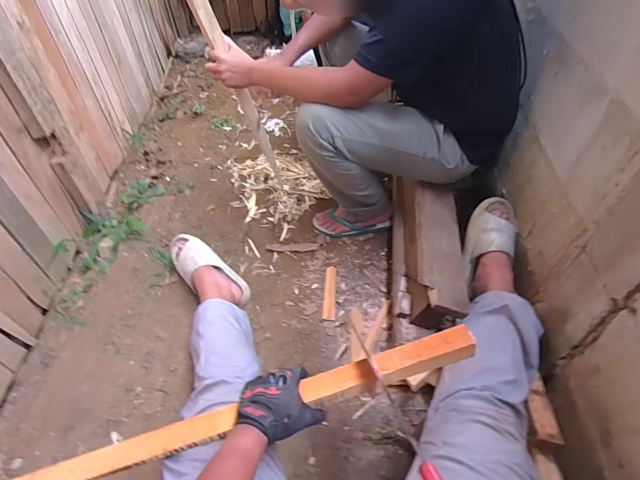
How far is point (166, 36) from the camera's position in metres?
2.194

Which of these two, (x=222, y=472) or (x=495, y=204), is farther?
(x=495, y=204)

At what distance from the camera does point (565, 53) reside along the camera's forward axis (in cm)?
88.8

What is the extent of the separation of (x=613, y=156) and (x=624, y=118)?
0.062m

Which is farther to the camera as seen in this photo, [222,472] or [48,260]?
[48,260]

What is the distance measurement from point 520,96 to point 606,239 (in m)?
0.518

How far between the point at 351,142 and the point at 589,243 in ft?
1.730

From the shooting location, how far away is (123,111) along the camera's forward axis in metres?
1.648

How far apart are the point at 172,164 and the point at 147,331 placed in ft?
2.438

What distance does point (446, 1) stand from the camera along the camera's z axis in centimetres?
83.8

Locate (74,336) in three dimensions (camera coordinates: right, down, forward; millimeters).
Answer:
(-706, 276, 1065)

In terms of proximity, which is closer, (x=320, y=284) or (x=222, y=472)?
(x=222, y=472)

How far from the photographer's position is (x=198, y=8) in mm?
876

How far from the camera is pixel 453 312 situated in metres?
0.879

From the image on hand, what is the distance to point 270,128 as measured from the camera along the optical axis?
157.6 cm

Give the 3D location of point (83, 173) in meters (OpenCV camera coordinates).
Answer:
(-0.788, -0.222, 1.236)

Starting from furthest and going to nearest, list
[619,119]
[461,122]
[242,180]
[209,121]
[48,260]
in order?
[209,121]
[242,180]
[48,260]
[461,122]
[619,119]

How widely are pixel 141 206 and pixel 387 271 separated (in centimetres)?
91.5

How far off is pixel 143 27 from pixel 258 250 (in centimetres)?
147.2

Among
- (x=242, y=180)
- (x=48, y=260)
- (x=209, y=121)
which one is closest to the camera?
(x=48, y=260)

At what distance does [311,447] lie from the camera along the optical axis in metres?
0.887

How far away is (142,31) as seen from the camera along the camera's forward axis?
1914 millimetres

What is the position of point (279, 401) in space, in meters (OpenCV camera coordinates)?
(-0.062, 0.242, 0.582)
